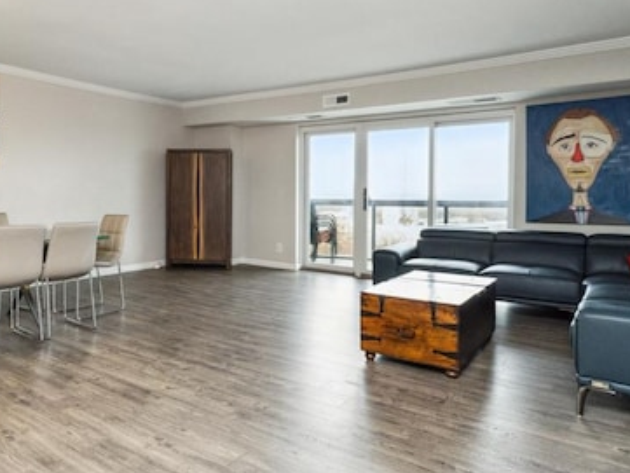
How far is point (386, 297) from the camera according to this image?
11.0ft

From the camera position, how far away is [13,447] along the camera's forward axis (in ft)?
6.50

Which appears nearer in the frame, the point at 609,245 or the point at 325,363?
the point at 325,363

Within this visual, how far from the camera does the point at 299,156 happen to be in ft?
23.5

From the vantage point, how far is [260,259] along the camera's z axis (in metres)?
7.56

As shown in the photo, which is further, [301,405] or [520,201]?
[520,201]

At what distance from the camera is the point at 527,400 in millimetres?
2921

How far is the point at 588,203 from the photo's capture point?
17.8 feet

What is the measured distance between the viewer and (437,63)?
5.25 m

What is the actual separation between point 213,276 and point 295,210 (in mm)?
1589

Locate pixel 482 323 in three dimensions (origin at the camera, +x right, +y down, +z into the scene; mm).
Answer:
(1130, 598, 3697)

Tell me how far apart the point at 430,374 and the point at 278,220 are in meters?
4.46

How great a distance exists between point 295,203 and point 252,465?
5.32m

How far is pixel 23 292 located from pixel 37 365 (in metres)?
1.62

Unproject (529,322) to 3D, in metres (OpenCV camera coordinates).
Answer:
(1.81, 0.73, 4.66)

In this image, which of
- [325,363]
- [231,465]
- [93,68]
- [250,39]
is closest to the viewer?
[231,465]

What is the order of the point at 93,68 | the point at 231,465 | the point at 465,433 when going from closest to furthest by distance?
the point at 231,465 → the point at 465,433 → the point at 93,68

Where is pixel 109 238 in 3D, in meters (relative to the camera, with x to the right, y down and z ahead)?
(-1.93, 0.01, 4.27)

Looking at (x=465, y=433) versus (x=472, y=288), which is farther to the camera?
(x=472, y=288)

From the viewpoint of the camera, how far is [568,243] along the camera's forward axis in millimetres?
5105

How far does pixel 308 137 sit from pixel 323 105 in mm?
1106

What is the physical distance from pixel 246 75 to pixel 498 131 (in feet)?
9.74

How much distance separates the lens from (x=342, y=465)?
211 centimetres
